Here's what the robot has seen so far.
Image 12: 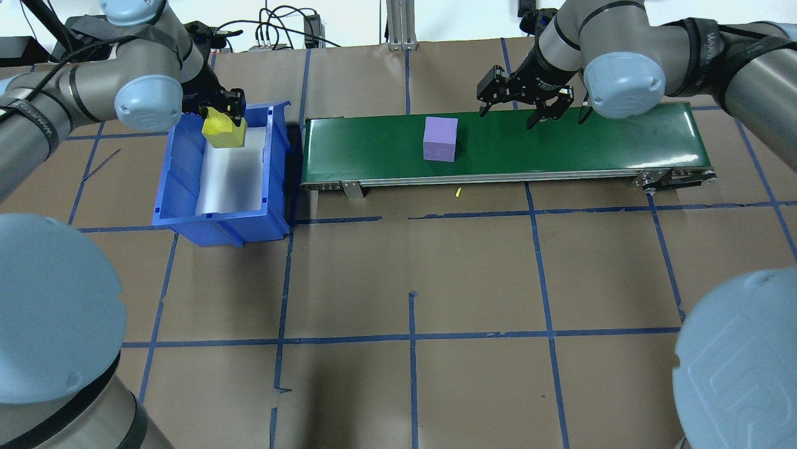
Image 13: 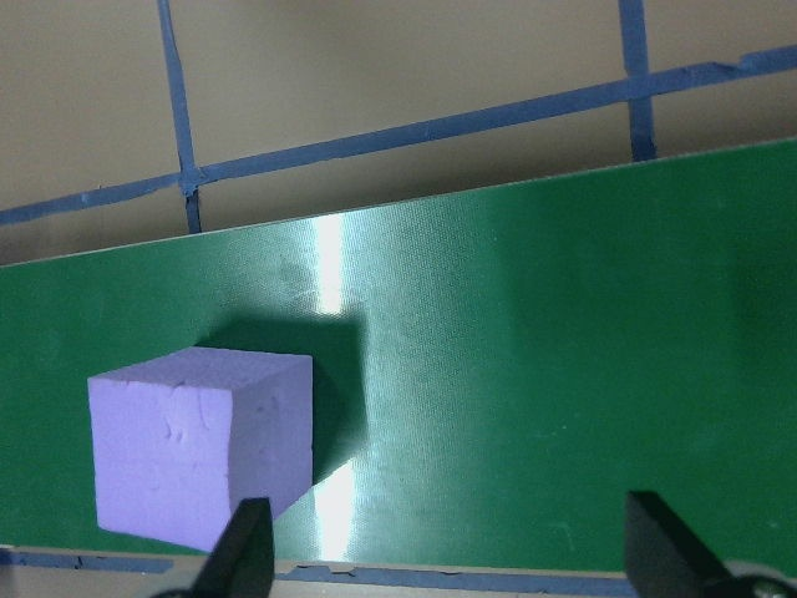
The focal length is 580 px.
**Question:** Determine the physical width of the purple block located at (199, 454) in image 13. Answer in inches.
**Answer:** around 3.3 inches

